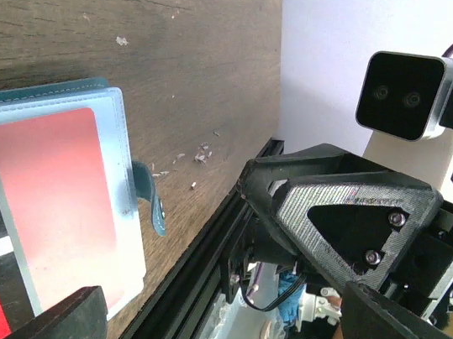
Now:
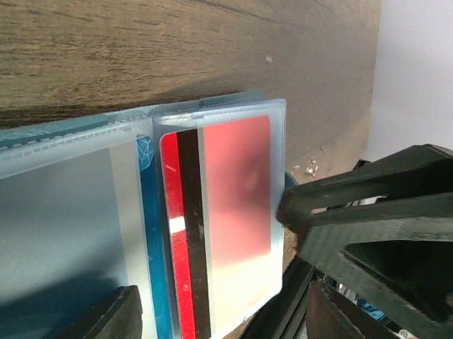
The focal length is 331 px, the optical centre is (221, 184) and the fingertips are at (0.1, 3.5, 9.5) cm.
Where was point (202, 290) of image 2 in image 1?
[24, 312]
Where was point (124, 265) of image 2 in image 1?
out of view
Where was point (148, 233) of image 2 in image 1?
out of view
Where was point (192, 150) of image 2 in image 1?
out of view
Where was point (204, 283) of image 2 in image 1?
[23, 302]
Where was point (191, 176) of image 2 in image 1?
out of view
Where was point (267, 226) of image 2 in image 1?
[110, 224]
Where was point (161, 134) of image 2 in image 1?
out of view
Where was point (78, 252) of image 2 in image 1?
out of view
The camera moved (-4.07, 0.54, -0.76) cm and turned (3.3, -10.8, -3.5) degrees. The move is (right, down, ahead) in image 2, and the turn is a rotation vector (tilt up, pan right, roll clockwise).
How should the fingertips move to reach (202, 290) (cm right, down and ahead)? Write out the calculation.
Match in image 1: (24, 312)
Lens distortion: small
Corrected for the turn = (24, 312) rotated by (-3.3, 10.8, 3.5) degrees = (90, 312)
Shift in x = 90 - 202 = -112 px
Pixels from centre = 90 - 221 = -131 px
Depth = (focal length * move right - pixels from centre * move ahead) / shift = (331 * (-4.07) - (-131) * (-0.76)) / (-112) = (-1347.17 - 99.56) / (-112) = -1446.73 / (-112) = 12.9 cm
Right of the camera = (x - centre x) * depth / focal length = (202 - 221) * 12.9 / 331 = -0.7 cm
Down from the camera = (y - centre y) * depth / focal length = (290 - 184) * 12.9 / 331 = 4.1 cm
From the fingertips = (right, down, depth) - fingertips = (-0.7, 4.1, 12.9) - (0.1, 3.5, 9.5) = (-0.8, 0.6, 3.4) cm
Would closing now pinch that exact spot? no
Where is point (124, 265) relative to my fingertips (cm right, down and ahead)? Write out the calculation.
Match in image 1: out of view, so can't triangulate
Depth by eye ~ 9.4 cm
Right of the camera = (x - centre x) * depth / focal length = (124 - 221) * 9.4 / 331 = -2.8 cm
Down from the camera = (y - centre y) * depth / focal length = (265 - 184) * 9.4 / 331 = 2.3 cm
From the fingertips = (right, down, depth) - fingertips = (-2.8, 2.3, 9.4) - (0.1, 3.5, 9.5) = (-2.9, -1.2, -0.1) cm
Would closing now pinch that exact spot? maybe
